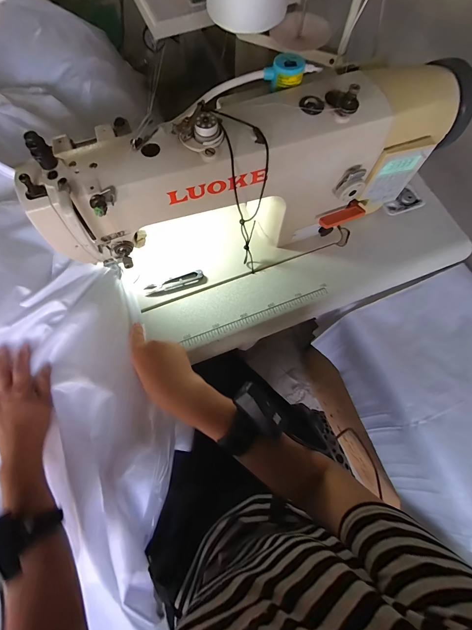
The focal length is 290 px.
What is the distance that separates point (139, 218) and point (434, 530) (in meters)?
0.913

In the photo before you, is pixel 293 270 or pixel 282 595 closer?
pixel 282 595

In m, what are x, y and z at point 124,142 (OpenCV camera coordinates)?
(-0.125, -0.193, 0.317)

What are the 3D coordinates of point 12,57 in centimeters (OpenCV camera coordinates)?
(-87.3, -100.8, 108.9)

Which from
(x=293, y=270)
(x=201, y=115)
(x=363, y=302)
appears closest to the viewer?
(x=201, y=115)

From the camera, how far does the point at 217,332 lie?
0.484 metres

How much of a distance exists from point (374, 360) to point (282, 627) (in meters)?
0.588

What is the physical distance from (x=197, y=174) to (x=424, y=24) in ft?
2.721

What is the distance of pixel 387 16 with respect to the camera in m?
0.742

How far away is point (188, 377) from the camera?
0.386m

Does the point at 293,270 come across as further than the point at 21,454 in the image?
Yes

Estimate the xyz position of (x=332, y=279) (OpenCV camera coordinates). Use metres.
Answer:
(0.173, -0.064, 0.529)

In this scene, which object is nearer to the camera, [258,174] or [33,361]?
[258,174]

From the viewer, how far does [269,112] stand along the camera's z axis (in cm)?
33.8

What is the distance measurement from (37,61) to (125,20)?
3.231 ft

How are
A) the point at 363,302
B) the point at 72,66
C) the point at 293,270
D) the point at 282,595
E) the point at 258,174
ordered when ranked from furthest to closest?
1. the point at 72,66
2. the point at 363,302
3. the point at 293,270
4. the point at 258,174
5. the point at 282,595

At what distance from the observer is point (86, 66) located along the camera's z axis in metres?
1.121

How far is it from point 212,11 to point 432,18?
1.721 feet

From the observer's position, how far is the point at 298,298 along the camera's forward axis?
50.9cm

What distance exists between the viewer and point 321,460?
0.372 meters

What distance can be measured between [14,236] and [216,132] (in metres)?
0.395

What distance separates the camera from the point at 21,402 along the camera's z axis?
0.406m

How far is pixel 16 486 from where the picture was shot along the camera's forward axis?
0.358 m
